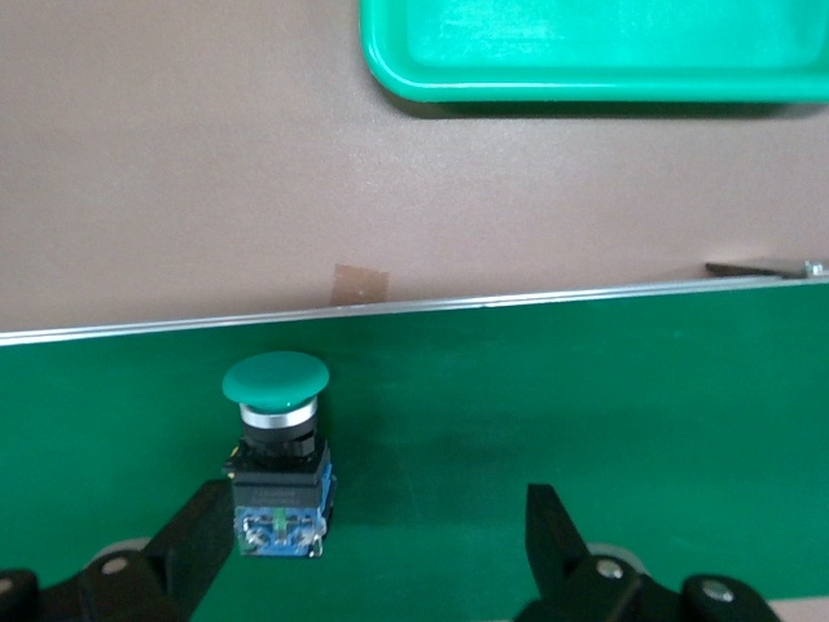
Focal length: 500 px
(1) What side-to-side motion aligns the claw with the green-capped button near [277, 454]?
A. right: 0.041 m
B. left: 0.041 m
Solution: B.
(2) how far forward must the claw go to be level with the green-capped button near [277, 454]
[metres]
Solution: 0.022 m.
